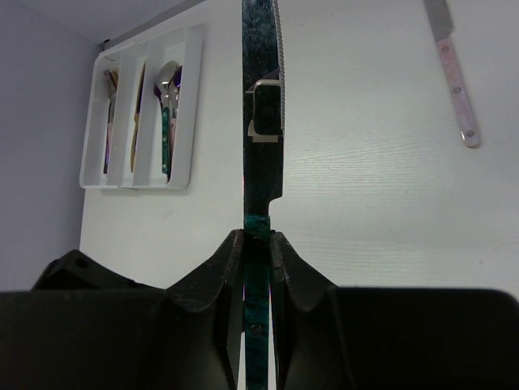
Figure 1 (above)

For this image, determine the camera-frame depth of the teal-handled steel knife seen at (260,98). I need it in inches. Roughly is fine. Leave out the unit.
5

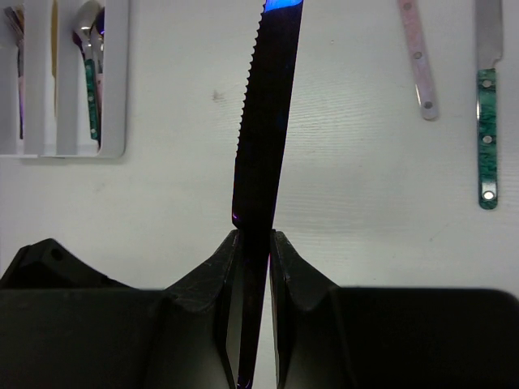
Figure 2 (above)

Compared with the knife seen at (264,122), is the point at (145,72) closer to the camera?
Nope.

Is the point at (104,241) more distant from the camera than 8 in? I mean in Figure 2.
Yep.

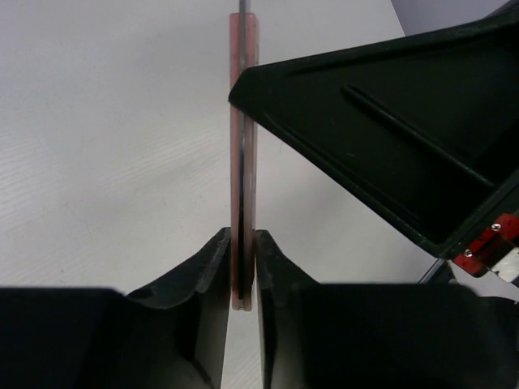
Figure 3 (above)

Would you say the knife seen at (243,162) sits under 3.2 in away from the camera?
Nope.

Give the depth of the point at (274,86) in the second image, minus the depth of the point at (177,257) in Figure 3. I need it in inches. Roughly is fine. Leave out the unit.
-7

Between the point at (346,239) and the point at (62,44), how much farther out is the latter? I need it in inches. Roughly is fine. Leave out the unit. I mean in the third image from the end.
14

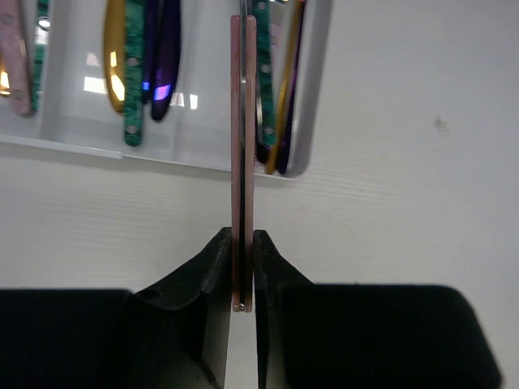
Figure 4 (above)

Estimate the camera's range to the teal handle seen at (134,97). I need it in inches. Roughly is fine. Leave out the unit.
9

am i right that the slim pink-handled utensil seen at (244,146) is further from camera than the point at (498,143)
Nope.

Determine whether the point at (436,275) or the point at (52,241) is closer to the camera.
point at (52,241)

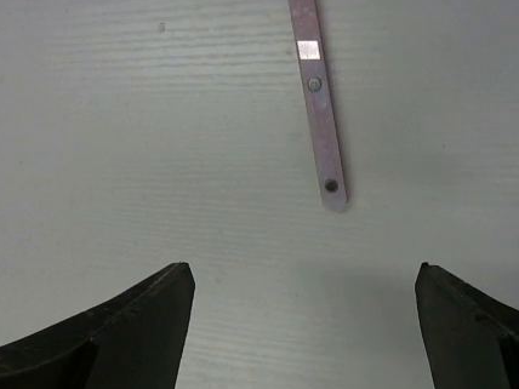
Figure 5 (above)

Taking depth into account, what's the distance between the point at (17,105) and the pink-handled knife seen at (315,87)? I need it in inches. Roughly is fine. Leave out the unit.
6

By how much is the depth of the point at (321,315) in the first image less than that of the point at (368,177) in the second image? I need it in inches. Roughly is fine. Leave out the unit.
10

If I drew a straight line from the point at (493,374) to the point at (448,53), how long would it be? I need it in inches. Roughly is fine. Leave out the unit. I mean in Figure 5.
6

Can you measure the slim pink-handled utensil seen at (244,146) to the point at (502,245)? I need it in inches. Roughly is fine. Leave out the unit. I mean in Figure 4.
15

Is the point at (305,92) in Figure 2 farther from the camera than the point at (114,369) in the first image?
Yep.

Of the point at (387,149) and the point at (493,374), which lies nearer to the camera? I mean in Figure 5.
point at (493,374)

